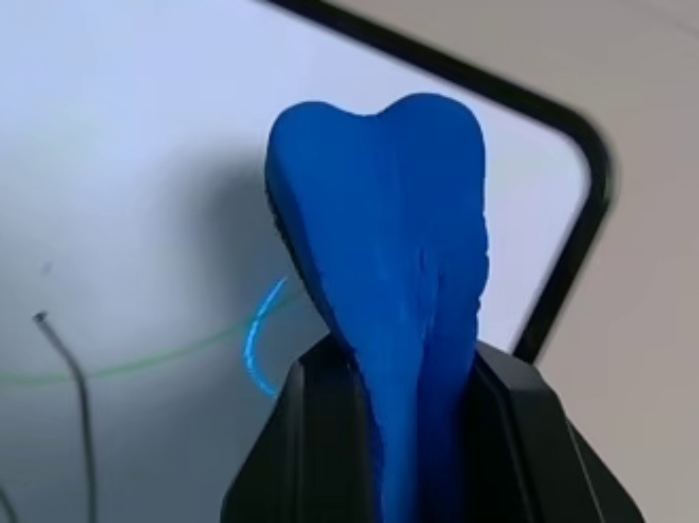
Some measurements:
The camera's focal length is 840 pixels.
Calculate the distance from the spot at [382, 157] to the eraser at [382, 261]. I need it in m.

Approximately 0.017 m.

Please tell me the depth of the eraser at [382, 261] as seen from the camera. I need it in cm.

Approximately 11.6 cm.

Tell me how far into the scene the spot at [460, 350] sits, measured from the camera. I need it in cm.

Approximately 11.6 cm.

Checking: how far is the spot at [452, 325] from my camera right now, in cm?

Approximately 11.6 cm.

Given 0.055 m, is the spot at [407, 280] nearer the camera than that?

No.

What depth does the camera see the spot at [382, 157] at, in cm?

Approximately 12.3 cm.

